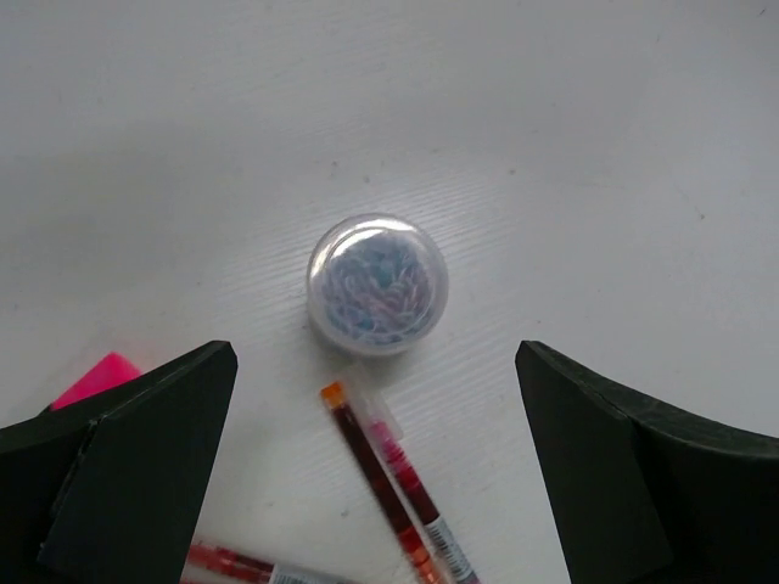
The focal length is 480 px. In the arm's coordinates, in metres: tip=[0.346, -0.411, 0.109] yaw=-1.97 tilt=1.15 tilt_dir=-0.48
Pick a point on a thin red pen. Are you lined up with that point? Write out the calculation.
Thin red pen: pixel (407, 534)
Where the gripper would land if lowered straight down: (350, 376)
Error right in the image ≈ 0.028 m
Error up in the image ≈ -0.074 m
Image right, in the arm's axes = (cos(yaw), sin(yaw)) = (cos(-1.97), sin(-1.97)) = (-0.389, -0.921)
Image up, in the arm's axes = (-sin(yaw), cos(yaw)) = (0.921, -0.389)
Move = error right · image right + error up · image up = 0.028 · (-0.389, -0.921) + (-0.074) · (0.921, -0.389) = (-0.079, 0.003) m
New position = tip + move = (0.346, -0.411) + (-0.079, 0.003) = (0.267, -0.408) m
Length of the move = √((-0.079)² + 0.003²) = 0.079 m
Lined up (within 0.02 m)? 0.079 ≥ 0.02, so no
